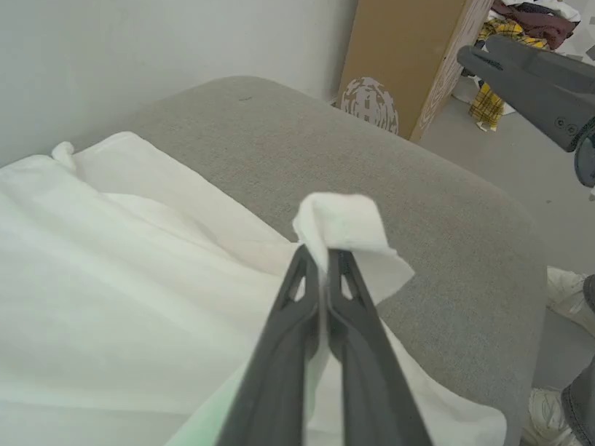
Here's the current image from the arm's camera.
In the real scene, the cardboard box at x=410, y=36 and point x=179, y=380 are separated by 90 cm, point to point.
In the real scene, point x=154, y=151 and point x=399, y=236 are separated by 24 cm, point to point.
In the real scene, point x=197, y=348 and point x=56, y=305 are separated by 9 cm, point to point.
In the real scene, point x=244, y=28 and point x=126, y=302 are separated by 56 cm, point to point.
Looking at the cardboard box at x=410, y=36 and point x=56, y=305, what sits nearer the lens is point x=56, y=305.
Looking through the camera, point x=154, y=151 is about 35 cm away.
Judging by eye, point x=126, y=302 is 24 cm from the camera.
The nearer to the camera, of point x=197, y=348 and point x=244, y=28, is point x=197, y=348.
